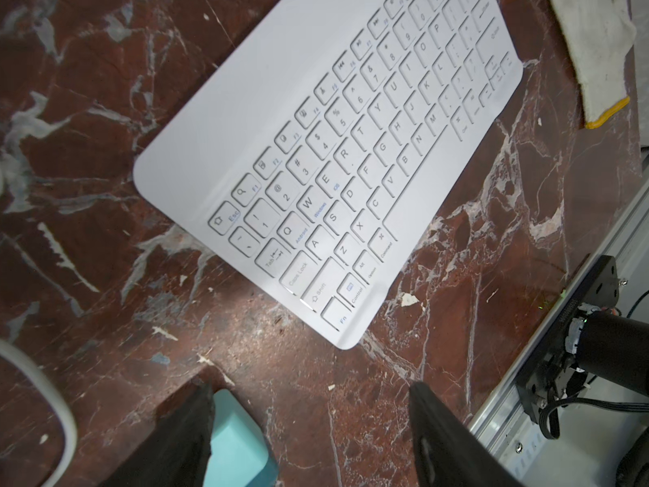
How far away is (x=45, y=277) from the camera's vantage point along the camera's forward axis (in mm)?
102

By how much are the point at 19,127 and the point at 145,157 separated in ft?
0.132

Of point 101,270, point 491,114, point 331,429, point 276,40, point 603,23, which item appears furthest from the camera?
point 603,23

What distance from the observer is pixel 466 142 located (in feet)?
0.669

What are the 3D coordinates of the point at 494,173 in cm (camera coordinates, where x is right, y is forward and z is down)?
(13.9, 23.1, -5.4)

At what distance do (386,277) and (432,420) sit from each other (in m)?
0.109

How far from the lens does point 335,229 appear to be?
0.159 meters

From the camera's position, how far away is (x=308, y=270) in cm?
15.3

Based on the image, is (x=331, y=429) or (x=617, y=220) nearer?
(x=331, y=429)

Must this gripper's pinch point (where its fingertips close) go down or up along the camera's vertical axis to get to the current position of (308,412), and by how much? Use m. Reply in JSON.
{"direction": "down", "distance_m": 0.049}

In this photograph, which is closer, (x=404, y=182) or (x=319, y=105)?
(x=319, y=105)

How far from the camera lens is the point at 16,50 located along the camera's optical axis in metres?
0.091

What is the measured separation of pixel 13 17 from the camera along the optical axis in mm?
89

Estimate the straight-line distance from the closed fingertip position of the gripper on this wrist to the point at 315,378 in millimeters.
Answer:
80

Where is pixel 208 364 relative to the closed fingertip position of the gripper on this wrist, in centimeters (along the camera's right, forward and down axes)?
(-5.5, 4.2, 0.8)

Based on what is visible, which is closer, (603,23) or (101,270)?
(101,270)

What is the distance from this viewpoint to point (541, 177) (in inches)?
10.47

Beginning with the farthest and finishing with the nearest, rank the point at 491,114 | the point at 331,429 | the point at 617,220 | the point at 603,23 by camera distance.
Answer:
1. the point at 617,220
2. the point at 603,23
3. the point at 491,114
4. the point at 331,429

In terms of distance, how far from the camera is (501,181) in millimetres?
237

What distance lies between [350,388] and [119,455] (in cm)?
12.9

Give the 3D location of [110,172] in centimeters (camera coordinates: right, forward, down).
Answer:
(-8.9, 10.8, -2.8)

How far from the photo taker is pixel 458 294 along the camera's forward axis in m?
0.227

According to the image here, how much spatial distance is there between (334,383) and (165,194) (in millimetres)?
144

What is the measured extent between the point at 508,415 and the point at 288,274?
28.8 cm

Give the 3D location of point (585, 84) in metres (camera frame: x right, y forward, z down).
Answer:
(0.249, 0.274, -0.143)

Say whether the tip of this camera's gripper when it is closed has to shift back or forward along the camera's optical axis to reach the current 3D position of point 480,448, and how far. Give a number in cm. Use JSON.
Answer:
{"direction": "back", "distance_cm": 2.8}

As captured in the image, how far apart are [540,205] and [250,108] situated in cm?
28.2
